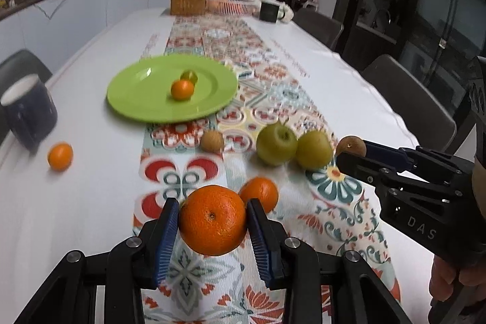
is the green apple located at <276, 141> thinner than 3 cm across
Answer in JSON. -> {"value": false}
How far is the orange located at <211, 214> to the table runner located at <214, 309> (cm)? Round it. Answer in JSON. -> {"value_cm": 11}
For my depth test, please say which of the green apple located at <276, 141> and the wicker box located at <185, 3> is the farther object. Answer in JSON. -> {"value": "wicker box"}
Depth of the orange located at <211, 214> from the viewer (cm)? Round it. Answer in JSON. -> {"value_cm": 10}
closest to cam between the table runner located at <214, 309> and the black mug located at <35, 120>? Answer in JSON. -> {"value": "table runner"}
